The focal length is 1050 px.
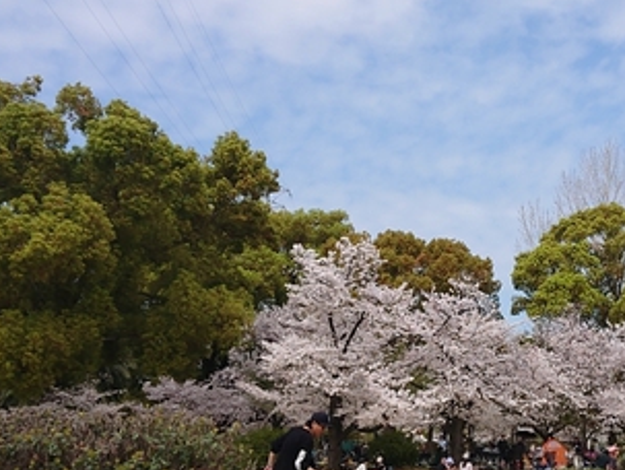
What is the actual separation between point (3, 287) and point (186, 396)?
8618 mm

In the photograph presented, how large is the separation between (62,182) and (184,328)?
4.95 metres

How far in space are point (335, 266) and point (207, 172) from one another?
4768mm

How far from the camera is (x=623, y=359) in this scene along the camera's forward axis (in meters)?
34.6

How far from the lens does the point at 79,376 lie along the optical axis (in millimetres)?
29104

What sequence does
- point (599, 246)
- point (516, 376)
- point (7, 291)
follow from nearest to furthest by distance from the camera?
point (7, 291), point (516, 376), point (599, 246)

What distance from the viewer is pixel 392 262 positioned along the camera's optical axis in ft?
133

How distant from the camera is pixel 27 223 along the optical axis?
88.0ft

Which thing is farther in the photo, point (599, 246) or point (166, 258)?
point (599, 246)

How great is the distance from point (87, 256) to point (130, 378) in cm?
975

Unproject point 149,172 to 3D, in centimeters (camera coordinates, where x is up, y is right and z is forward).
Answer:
(163, -425, 2886)

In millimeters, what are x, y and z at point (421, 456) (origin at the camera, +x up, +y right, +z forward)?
(-8585, 4202, 39931)

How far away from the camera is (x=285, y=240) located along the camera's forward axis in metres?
41.1

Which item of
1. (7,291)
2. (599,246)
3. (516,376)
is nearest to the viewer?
(7,291)

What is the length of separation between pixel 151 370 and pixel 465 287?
1039 cm

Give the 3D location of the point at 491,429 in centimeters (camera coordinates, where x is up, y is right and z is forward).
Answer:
(-660, 605, 3473)

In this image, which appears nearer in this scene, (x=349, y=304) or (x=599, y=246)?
(x=349, y=304)

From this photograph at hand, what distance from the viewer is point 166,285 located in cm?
3033

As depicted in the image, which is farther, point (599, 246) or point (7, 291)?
point (599, 246)

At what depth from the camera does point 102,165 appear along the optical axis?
29.2 metres

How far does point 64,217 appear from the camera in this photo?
27.2 metres

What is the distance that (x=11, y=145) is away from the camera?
2868 centimetres

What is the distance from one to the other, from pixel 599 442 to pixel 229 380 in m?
15.1
